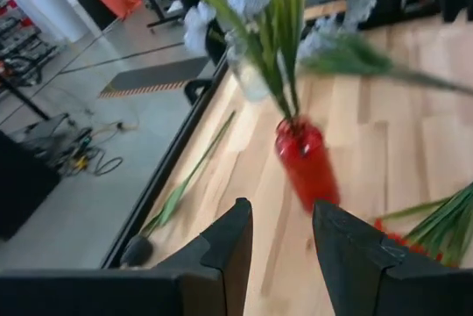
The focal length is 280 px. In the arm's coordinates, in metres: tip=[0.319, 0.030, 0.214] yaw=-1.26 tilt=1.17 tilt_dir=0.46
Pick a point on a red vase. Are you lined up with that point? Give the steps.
Red vase: pixel (300, 147)
Going straight down, the gripper lands: below the image
Gap right in the image ≈ -0.003 m
Gap up in the image ≈ 0.143 m
Image right, in the arm's axes = (cos(yaw), sin(yaw)) = (cos(-1.26), sin(-1.26)) = (0.306, -0.952)
Image up, in the arm's axes = (-sin(yaw), cos(yaw)) = (0.952, 0.306)
Move = gap right · image right + gap up · image up = -0.003 · (0.306, -0.952) + 0.143 · (0.952, 0.306) = (0.135, 0.047) m
Target = tip + move = (0.319, 0.030) + (0.135, 0.047) = (0.454, 0.077) m
Distance to move = √(0.135² + 0.047²) = 0.143 m
Lined up (within 0.02 m)? 0.143 ≥ 0.02, so no
